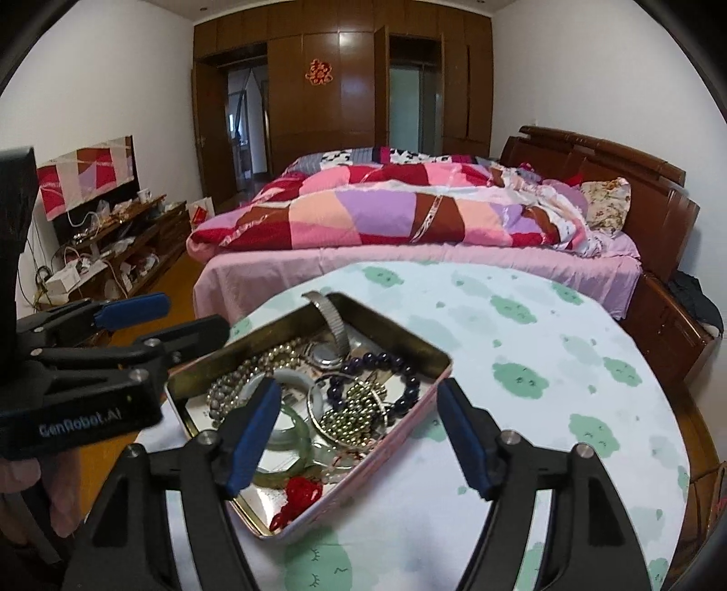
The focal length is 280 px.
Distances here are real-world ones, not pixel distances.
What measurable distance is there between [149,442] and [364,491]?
0.632 ft

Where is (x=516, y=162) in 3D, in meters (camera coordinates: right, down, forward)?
(1.471, -1.336, 1.952)

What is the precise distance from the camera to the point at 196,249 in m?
0.829

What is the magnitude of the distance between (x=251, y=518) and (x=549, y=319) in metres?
0.398

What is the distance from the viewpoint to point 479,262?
32.23 inches

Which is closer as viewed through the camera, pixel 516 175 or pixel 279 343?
pixel 279 343

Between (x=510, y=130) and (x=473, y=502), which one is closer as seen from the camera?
(x=473, y=502)

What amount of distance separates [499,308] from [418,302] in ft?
0.370

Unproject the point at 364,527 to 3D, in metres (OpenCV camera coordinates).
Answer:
(0.007, 0.148, 0.148)

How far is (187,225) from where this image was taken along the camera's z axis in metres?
2.008

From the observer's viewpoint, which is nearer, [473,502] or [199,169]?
[473,502]

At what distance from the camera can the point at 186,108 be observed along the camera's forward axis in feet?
6.646

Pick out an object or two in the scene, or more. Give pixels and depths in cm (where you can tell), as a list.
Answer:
- red knotted cord (302, 491)
- watch (328, 353): 27.4 cm
- dark purple bead bracelet (390, 364)

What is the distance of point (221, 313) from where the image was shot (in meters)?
0.849

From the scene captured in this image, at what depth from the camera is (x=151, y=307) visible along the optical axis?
0.154 m

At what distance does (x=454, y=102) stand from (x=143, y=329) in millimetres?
3577

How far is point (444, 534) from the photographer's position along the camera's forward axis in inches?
5.49

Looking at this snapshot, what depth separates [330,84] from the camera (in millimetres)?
2319
